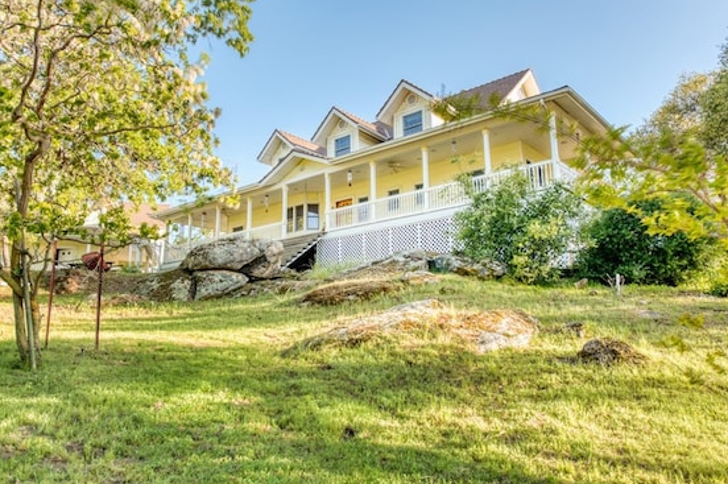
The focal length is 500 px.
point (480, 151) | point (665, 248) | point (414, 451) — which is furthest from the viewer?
point (480, 151)

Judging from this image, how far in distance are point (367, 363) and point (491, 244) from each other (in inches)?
290

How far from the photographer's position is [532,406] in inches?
180

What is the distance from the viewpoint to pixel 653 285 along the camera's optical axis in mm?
10851

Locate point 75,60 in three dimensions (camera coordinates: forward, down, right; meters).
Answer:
(6.63, -2.45, -3.89)

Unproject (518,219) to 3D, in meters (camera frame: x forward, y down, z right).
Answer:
(12.16, -0.54, 3.70)

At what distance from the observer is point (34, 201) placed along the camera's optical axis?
6696 mm

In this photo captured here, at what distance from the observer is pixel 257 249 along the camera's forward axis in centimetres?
1577

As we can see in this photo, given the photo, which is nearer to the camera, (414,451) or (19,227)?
(414,451)

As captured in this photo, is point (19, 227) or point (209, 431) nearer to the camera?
point (209, 431)

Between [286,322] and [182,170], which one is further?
[286,322]

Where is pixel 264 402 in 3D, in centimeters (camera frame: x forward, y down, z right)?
(489, 156, -97)

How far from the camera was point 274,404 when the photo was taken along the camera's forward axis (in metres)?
4.83

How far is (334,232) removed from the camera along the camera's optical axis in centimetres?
1866

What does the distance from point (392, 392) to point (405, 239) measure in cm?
1150

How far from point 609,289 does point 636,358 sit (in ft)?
17.4

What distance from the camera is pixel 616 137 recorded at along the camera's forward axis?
7.93 ft

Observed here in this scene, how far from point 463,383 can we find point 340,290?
5418 mm

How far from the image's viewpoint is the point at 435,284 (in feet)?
35.0

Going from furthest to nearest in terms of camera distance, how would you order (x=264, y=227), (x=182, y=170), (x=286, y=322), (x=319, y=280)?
(x=264, y=227) > (x=319, y=280) > (x=286, y=322) > (x=182, y=170)

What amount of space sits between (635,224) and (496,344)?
667cm

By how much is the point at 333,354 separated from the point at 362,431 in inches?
90.0

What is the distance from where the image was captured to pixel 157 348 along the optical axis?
7376 mm
